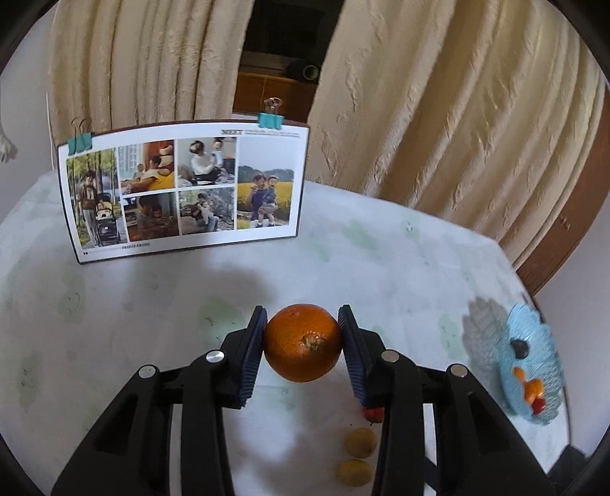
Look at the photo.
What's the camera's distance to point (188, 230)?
241 mm
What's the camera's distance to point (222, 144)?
213 mm
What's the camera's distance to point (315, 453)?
138 mm
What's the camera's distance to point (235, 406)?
67 mm
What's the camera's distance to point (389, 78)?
391 mm
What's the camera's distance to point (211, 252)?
259 mm
